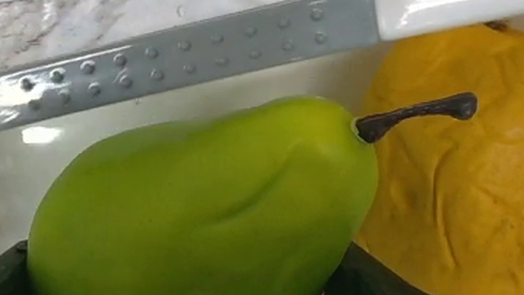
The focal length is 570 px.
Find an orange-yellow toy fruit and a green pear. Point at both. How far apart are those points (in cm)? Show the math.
Orange-yellow toy fruit: at (469, 219), depth ≈ 14.1 cm
Green pear: at (187, 243), depth ≈ 11.0 cm
Gap across the image ≈ 6.8 cm
Depth gap = 14.1 - 11.0 = 3.1 cm
Straight-line distance = √(gap across the image² + depth gap²) = √(6.8² + 3.1²) = 7.5 cm
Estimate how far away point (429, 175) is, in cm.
14.2
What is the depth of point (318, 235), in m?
0.112
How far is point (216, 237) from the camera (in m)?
0.109
